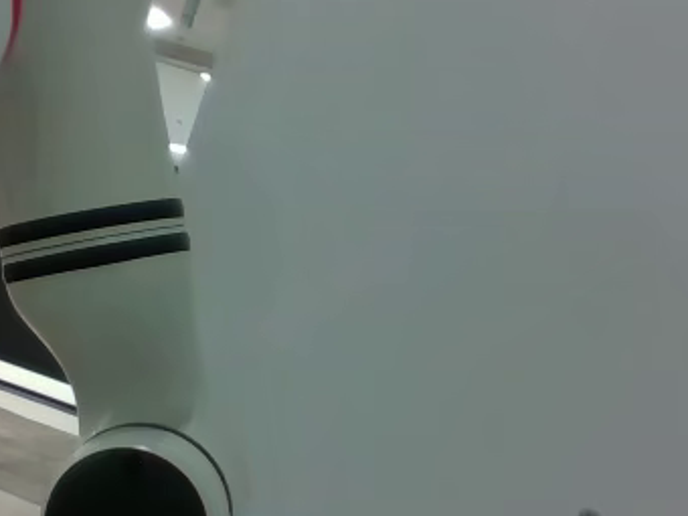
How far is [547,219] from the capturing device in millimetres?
745

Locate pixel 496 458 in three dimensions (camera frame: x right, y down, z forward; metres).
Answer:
(0.090, 0.118, 0.725)

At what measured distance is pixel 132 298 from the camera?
1.403 ft

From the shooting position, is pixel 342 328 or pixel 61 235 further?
pixel 342 328

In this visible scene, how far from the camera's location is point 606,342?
2.393 ft

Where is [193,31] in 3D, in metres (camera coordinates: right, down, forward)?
(-0.540, -0.809, 4.430)

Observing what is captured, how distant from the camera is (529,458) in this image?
0.72 m

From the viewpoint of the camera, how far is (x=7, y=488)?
4287 mm

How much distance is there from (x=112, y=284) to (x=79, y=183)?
37mm

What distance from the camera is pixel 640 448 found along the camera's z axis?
71.7cm

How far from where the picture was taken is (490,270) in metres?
0.74

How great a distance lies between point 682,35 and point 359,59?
0.628ft

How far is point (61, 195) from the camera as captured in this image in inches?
16.62

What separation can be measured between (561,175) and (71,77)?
39.6 cm

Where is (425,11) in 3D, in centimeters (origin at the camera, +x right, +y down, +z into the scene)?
(5.0, -15.1, 77.5)

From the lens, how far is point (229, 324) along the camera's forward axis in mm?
754

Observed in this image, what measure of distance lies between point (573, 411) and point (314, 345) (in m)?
0.16

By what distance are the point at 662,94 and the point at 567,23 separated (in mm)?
71

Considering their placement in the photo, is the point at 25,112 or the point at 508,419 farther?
the point at 508,419

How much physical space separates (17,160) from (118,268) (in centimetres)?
5.1

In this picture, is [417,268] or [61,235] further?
[417,268]
